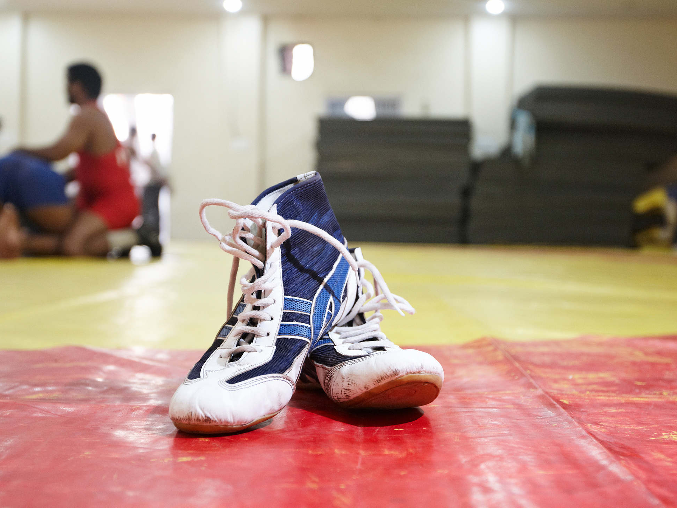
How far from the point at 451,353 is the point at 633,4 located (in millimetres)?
7201

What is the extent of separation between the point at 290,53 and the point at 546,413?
23.2 feet

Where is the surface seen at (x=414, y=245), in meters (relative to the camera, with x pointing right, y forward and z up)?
(0.82, 6.00, 0.09)

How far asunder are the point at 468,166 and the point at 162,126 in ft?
13.6

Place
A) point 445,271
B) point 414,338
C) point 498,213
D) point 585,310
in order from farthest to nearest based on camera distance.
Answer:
point 498,213
point 445,271
point 585,310
point 414,338

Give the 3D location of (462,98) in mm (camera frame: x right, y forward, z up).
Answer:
(1598, 7147, 2001)

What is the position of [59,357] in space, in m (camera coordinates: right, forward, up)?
(-0.50, 0.99, -0.18)

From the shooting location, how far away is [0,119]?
7.28 m

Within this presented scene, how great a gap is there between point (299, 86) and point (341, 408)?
692 centimetres

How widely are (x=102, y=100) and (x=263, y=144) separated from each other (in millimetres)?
2304

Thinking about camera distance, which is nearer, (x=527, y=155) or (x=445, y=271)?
(x=445, y=271)

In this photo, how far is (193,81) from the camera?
7.26 m

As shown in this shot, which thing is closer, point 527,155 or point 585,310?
point 585,310

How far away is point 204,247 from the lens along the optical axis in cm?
525

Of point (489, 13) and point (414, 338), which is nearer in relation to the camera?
point (414, 338)

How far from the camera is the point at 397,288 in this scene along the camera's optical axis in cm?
209

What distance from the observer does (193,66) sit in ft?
23.8

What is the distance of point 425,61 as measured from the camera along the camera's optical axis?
281 inches

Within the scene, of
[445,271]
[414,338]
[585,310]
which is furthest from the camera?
[445,271]

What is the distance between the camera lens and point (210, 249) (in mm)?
4879

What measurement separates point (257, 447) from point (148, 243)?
10.2ft

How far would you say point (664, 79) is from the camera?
7.18 meters

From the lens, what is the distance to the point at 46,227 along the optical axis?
3.32 m
